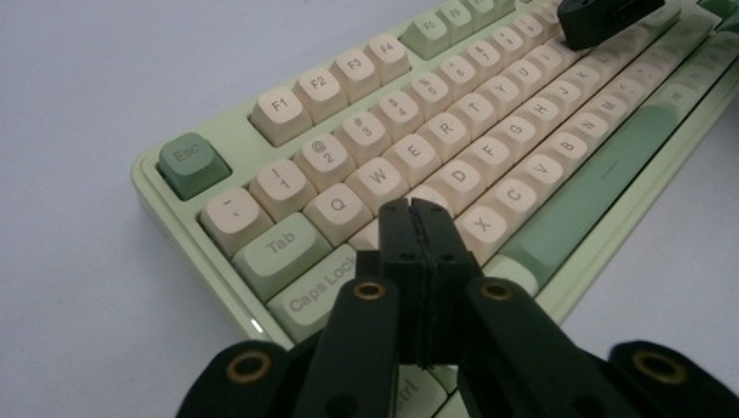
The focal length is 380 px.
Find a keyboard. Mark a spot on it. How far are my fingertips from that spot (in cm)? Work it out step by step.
Where the fingertips would meet: pixel (402, 234), depth ≈ 11.4 cm
Keyboard: pixel (488, 122), depth ≈ 16.0 cm
Ahead = object depth - fingertip depth = 16.0 - 11.4 = 4.6 cm
Right of the fingertips ≈ 4.1 cm
Down from the fingertips ≈ -4.4 cm
Distance = √(ahead² + right² + down²) = √(4.6² + 4.1² + (-4.4)²) = 7.6 cm
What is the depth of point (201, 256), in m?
0.121
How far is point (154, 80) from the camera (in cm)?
20.0
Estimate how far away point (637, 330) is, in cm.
14.5
